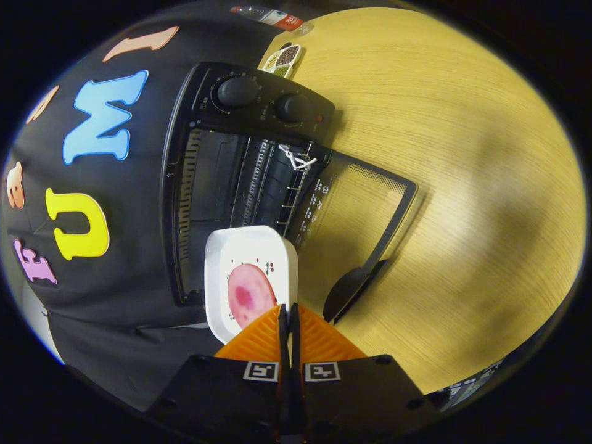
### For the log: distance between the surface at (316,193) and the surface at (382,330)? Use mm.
211 millimetres

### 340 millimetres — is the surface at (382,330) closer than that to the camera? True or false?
True

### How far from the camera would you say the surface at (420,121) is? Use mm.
146 millimetres

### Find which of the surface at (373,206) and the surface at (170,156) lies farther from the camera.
The surface at (373,206)

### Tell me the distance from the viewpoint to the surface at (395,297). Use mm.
172 millimetres

